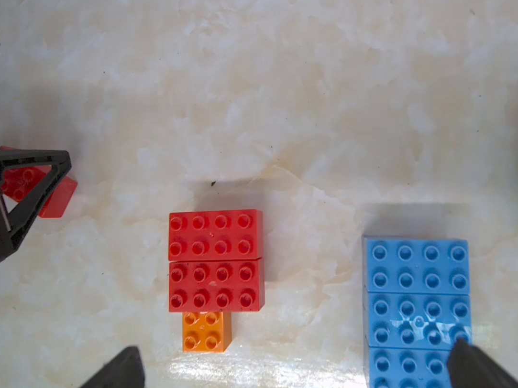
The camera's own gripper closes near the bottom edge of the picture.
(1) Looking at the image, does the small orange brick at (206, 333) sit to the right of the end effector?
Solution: no
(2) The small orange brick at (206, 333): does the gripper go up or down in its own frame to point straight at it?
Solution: down
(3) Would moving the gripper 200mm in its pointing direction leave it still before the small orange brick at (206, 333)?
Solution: no
